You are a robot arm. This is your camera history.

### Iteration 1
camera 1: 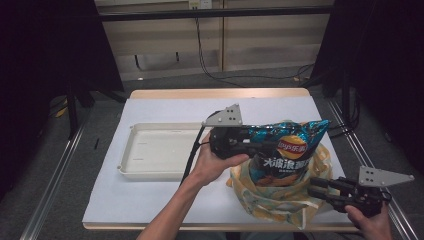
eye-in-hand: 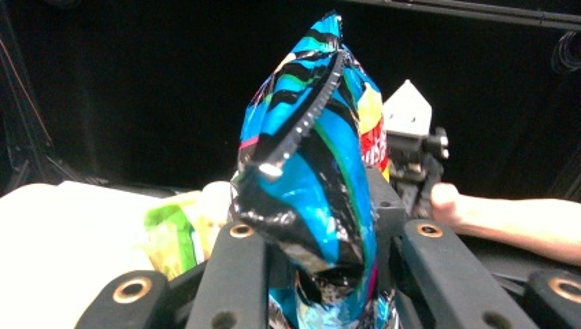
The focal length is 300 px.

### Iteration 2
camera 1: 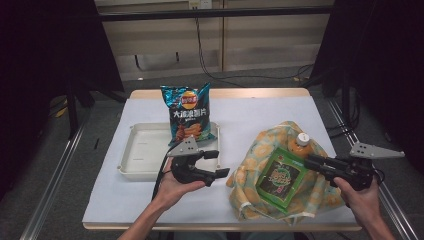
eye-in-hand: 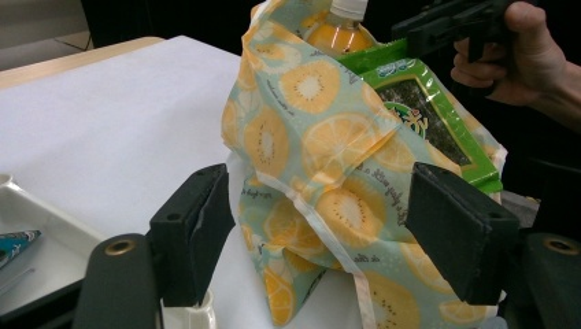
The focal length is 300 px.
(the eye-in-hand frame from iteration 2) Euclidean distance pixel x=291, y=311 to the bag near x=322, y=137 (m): 0.117
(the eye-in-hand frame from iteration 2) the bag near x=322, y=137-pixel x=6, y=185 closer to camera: bag near x=322, y=137
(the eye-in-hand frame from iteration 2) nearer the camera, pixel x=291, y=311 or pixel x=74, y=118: pixel x=291, y=311
